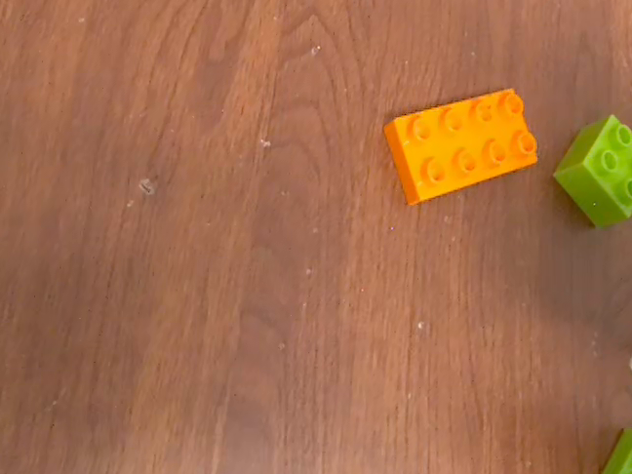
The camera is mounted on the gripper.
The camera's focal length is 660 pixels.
Input: If someone named the wrong side of the orange brick near (460,143) for the small lime green brick near (603,172) from the camera's view, which side would the error say: right or left?
Output: left
Input: Sweeping across the image from its left edge, which of the small lime green brick near (603,172) or the orange brick near (460,143) would the gripper draw level with first?
Output: the orange brick
